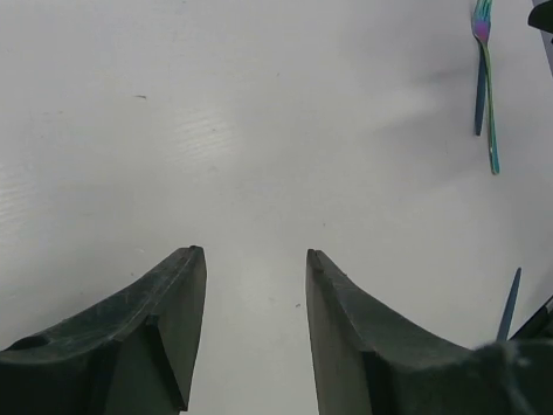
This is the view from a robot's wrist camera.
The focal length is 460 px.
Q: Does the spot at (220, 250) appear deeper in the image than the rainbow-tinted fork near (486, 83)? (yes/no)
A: No
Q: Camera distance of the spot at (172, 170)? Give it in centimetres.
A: Its depth is about 27.2 cm.
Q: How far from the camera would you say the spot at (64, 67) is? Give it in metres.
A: 0.242 m from the camera.
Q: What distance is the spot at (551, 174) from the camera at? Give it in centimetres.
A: Somewhere near 57.6 cm.
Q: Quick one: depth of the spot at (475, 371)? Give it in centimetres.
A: About 3.3 cm.
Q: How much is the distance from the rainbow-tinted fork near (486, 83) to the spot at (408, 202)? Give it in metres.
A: My estimate is 0.206 m.
